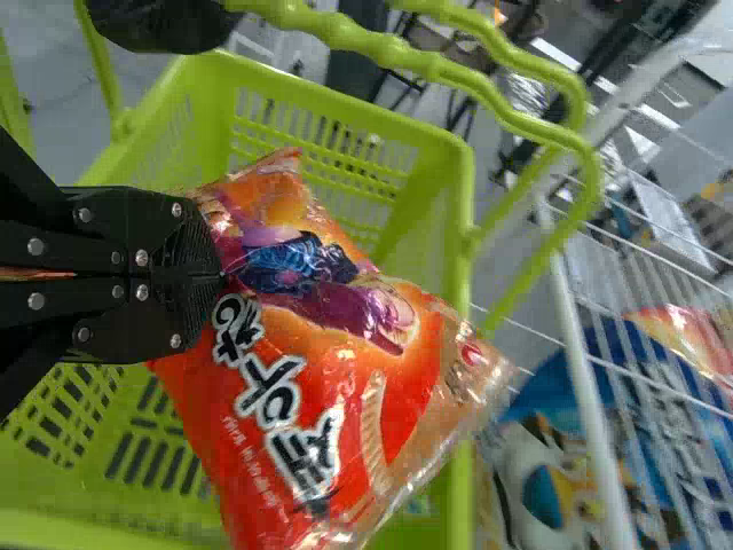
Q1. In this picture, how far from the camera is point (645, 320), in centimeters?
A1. 43.2 cm

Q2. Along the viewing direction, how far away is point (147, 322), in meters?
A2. 0.128 m

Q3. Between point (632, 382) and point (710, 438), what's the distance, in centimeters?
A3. 6.5 cm

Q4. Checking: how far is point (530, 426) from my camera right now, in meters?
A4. 0.453 m

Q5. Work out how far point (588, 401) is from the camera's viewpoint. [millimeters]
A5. 261 mm

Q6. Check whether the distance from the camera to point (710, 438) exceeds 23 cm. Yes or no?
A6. yes

